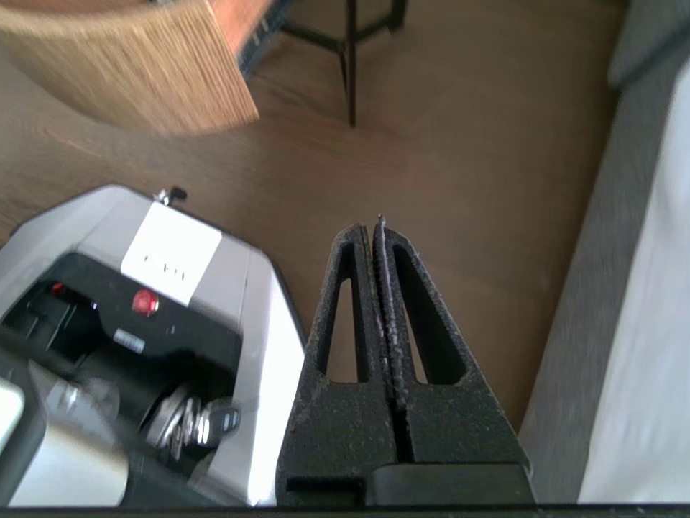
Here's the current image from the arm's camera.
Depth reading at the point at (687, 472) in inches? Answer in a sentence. It's roughly 14.4 inches from the lens.
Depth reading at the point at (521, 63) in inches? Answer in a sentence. It's roughly 33.9 inches from the lens.
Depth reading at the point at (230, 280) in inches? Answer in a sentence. It's roughly 23.8 inches from the lens.
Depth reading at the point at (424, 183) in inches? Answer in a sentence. It's roughly 33.3 inches from the lens.
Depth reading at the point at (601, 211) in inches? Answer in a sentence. It's roughly 26.8 inches from the lens.
